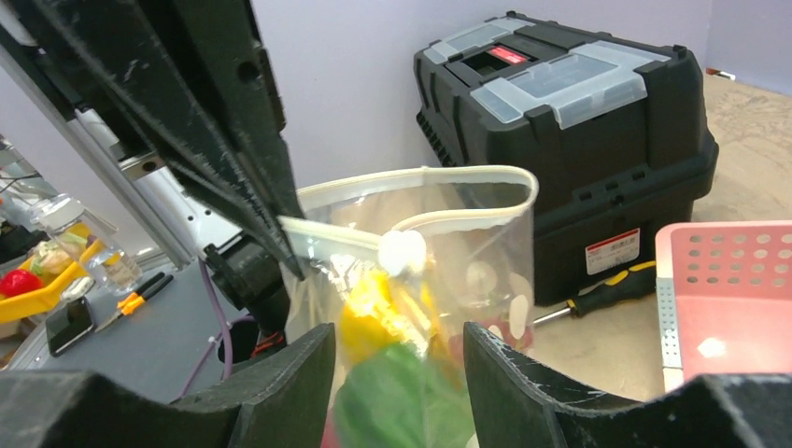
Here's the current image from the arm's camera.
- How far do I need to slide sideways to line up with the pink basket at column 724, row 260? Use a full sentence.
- Relative to the jaws, the side-to-side position of the pink basket at column 724, row 260 is 27.9cm right.
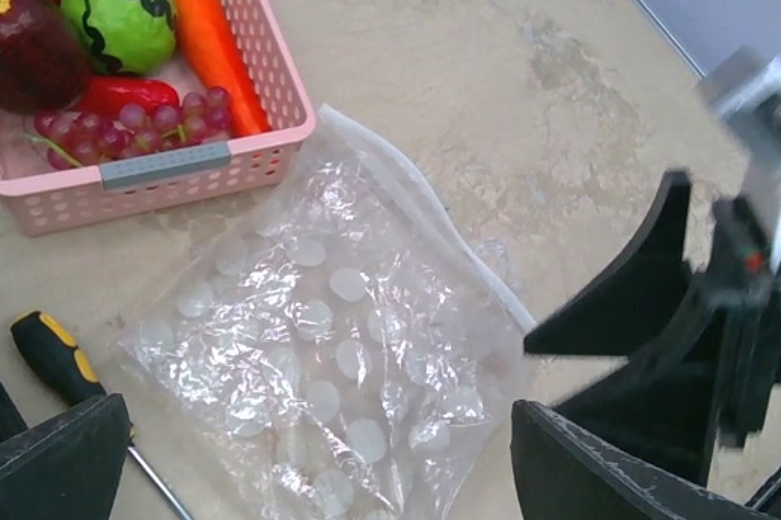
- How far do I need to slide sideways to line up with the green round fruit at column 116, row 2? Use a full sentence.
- Relative to the jaws, the side-to-side position of the green round fruit at column 116, row 2 is 14.9cm left.
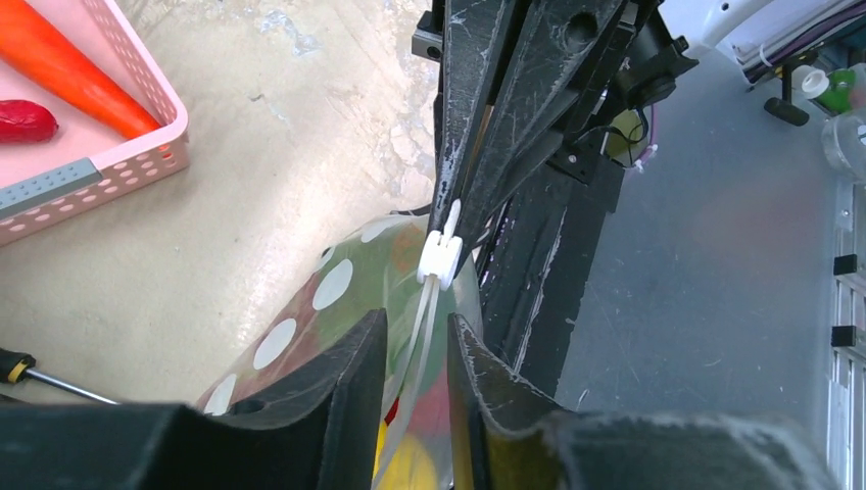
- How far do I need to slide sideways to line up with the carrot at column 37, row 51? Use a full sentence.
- Relative to the jaws, the side-to-side position of the carrot at column 37, row 51 is 28.4cm left.
